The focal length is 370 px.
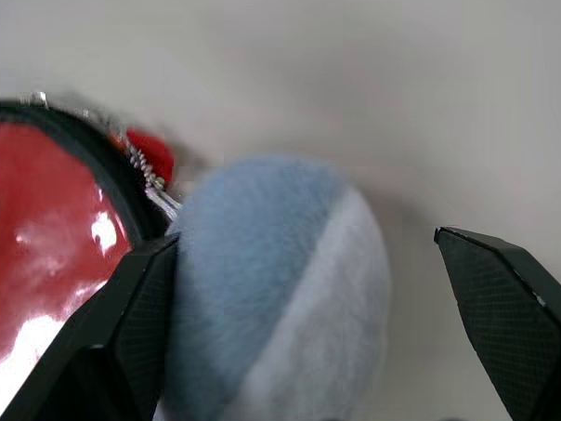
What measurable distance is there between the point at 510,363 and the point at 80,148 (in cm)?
14.3

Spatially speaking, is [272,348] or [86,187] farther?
[86,187]

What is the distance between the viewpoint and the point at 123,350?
0.06m

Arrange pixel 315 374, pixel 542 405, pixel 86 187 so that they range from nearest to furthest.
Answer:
1. pixel 542 405
2. pixel 315 374
3. pixel 86 187

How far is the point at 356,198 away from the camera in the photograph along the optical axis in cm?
9.5

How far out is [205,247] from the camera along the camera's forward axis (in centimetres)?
8.6

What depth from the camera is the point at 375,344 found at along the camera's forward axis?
0.09 meters

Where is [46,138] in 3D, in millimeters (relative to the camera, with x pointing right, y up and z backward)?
(-87, 27, -135)

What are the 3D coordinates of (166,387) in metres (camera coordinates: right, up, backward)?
(-0.025, -0.038, -0.079)

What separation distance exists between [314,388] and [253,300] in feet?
0.09

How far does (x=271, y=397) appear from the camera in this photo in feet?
0.24

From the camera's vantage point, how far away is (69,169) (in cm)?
13.2

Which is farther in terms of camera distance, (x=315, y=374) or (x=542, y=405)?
(x=315, y=374)

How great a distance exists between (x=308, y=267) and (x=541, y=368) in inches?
1.85

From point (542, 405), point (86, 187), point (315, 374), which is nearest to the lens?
point (542, 405)

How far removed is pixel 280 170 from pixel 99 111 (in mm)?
104

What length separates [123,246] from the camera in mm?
126

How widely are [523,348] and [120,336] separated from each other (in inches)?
2.88

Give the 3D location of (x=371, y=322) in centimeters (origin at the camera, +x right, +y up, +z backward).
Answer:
(2.3, -2.8, -9.2)

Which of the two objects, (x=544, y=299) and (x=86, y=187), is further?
(x=86, y=187)

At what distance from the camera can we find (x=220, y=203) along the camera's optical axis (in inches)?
3.55

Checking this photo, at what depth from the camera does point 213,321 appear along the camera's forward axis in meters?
0.08

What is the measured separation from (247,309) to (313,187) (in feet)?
0.11
